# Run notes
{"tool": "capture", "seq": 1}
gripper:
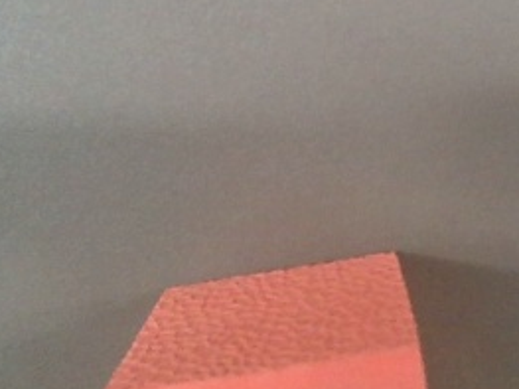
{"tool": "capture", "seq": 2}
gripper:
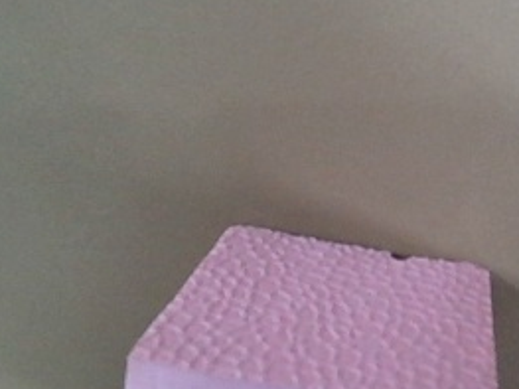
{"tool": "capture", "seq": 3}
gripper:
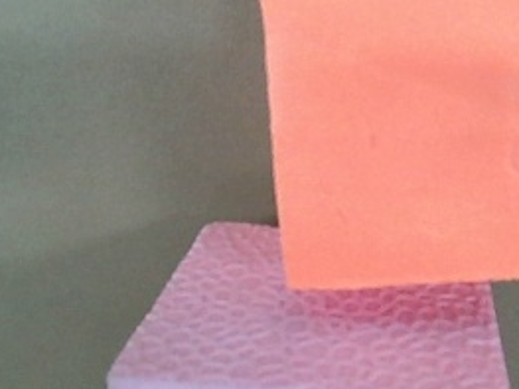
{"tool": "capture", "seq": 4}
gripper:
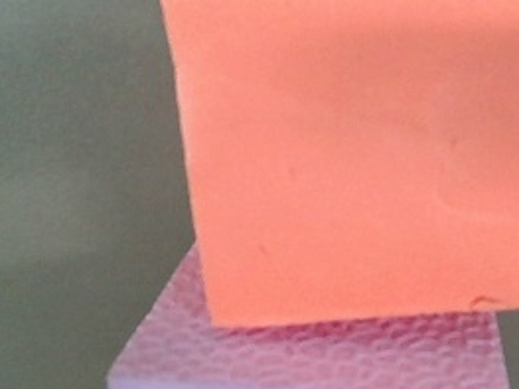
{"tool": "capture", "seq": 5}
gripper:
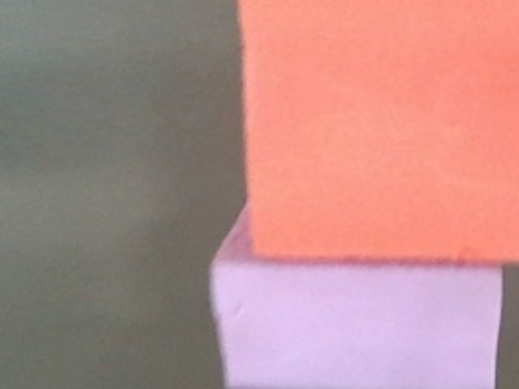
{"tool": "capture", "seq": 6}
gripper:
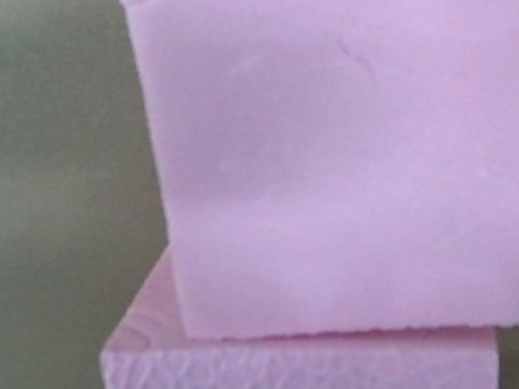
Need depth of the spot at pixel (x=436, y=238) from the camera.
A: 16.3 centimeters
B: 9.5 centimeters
B
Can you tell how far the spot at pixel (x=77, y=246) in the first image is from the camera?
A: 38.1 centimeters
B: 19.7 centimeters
B
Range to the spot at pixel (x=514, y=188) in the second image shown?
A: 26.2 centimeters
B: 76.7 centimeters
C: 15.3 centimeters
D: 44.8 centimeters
C
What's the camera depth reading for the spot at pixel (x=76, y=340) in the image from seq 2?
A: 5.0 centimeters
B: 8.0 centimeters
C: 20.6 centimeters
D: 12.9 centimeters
C
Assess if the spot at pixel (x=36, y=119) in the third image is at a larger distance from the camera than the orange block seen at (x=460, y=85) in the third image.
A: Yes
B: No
A
